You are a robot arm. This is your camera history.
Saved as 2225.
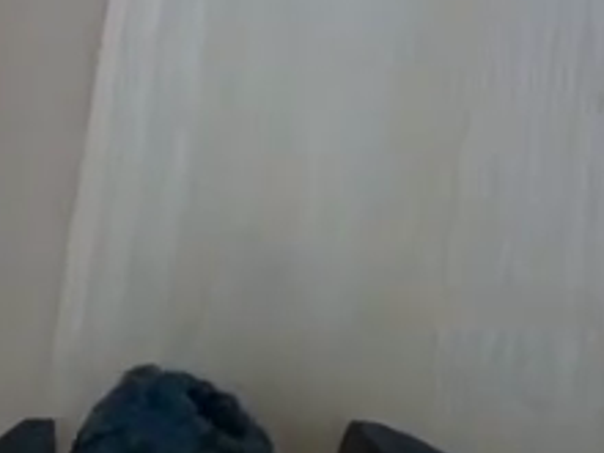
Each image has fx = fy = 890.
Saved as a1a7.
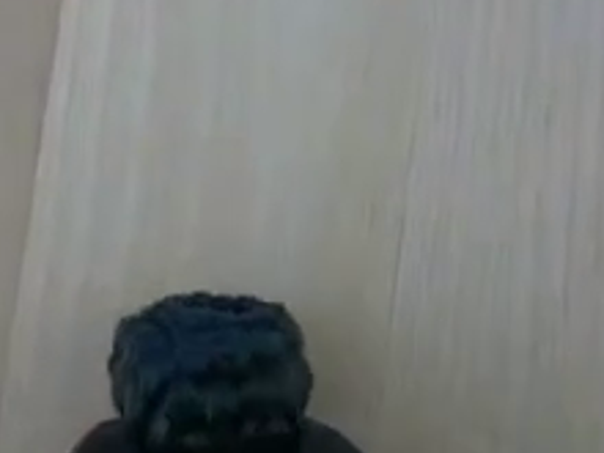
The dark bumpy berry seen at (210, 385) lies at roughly 8.7 cm from the camera.
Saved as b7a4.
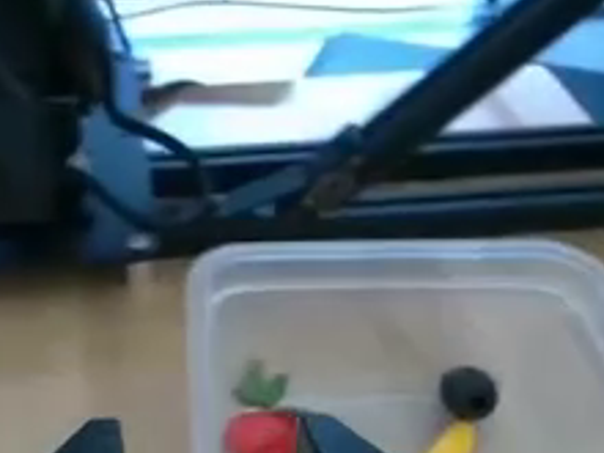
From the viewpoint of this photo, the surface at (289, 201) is 45.8 cm away.
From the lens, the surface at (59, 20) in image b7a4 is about 37.3 cm away.
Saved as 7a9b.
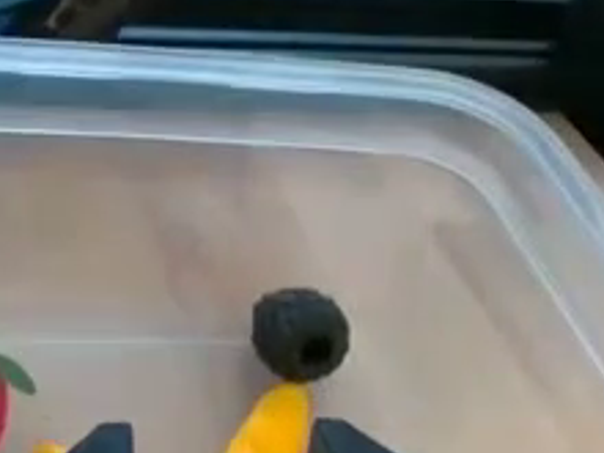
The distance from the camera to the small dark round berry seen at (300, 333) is 21.3 cm.
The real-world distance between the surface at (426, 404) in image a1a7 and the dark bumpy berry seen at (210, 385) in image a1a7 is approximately 3.3 cm.
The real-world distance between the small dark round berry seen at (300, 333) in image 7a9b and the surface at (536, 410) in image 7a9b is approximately 7.4 cm.
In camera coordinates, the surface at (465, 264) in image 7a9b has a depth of 28.6 cm.
